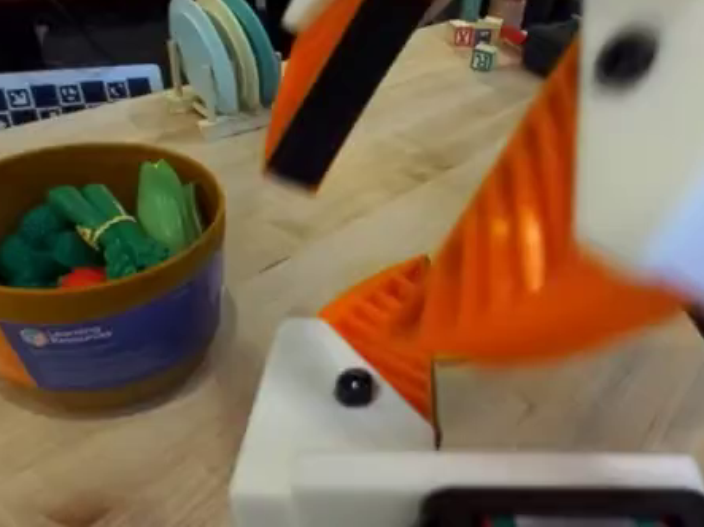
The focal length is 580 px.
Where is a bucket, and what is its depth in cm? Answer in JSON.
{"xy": [92, 346], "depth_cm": 27.3}
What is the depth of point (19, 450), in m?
0.294
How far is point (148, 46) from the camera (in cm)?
145.9
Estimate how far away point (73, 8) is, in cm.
131.5
